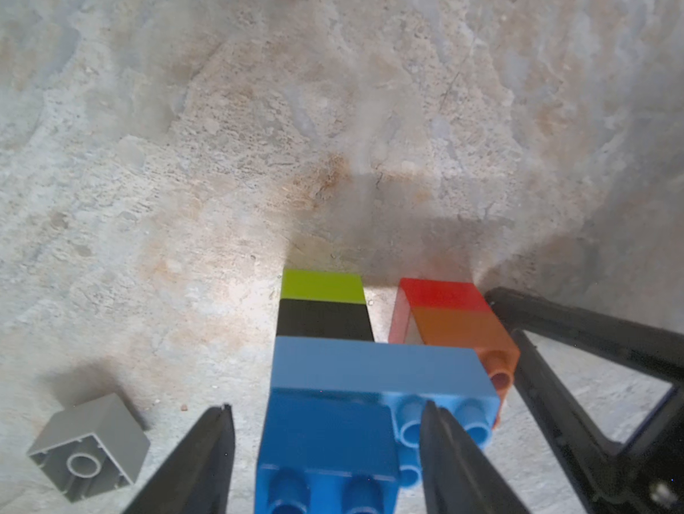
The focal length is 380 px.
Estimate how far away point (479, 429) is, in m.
0.10
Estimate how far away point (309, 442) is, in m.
0.09
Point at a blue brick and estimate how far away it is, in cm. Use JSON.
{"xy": [326, 468], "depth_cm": 8.1}
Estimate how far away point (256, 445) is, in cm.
18.2
